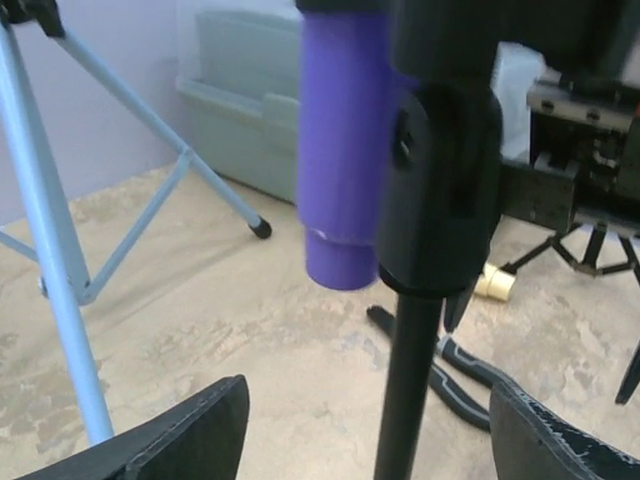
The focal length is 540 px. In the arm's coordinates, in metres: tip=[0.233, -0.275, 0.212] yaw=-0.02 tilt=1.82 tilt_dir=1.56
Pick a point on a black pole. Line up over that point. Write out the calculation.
Black pole: at (419, 311)
Spot straight below the gripper: (367, 391)
Gap right in the image ≈ 0.011 m
Gap up in the image ≈ -0.009 m, ignoring height (the point only appears above the landing spot because of the viewpoint)
Image right, in the arm's axes = (cos(yaw), sin(yaw)) = (cos(-0.02), sin(-0.02)) = (1.000, -0.020)
Image up, in the arm's axes = (-sin(yaw), cos(yaw)) = (0.020, 1.000)
Move = gap right * image right + gap up * image up = 0.011 * (1.000, -0.020) + (-0.009) * (0.020, 1.000) = (0.011, -0.009) m
New position = tip + move = (0.233, -0.275) + (0.011, -0.009) = (0.244, -0.284) m
Distance to move = sqrt(0.011^2 + (-0.009)^2) = 0.014 m
Lined up already (within 0.02 m)? 0.014 < 0.02, so yes
